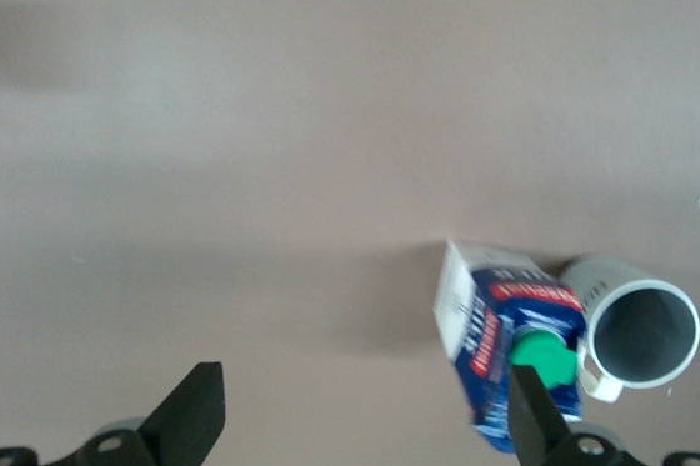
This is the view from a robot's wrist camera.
Question: Give me the fingertip distance to the cup @ x=640, y=341. Answer in a sentence.
Answer: The cup @ x=640, y=341 lies roughly 0.320 meters from the fingertips.

